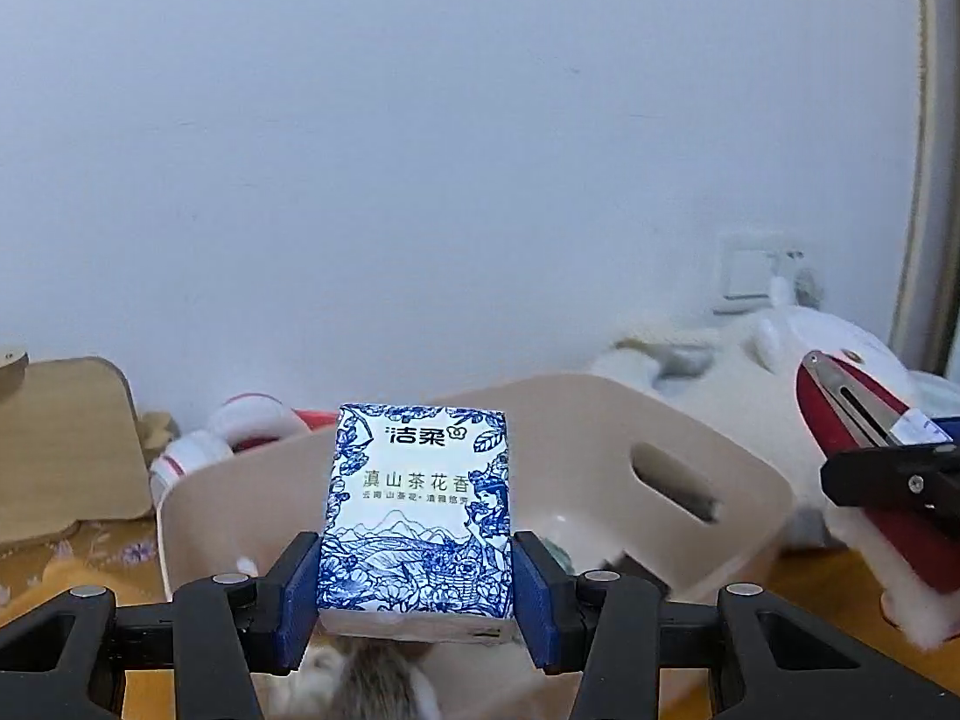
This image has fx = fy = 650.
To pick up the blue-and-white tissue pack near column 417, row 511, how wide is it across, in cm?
4.3
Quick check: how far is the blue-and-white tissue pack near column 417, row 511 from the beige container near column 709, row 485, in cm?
27.6
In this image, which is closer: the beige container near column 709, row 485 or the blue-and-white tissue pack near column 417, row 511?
blue-and-white tissue pack
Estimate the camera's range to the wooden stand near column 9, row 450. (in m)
0.430
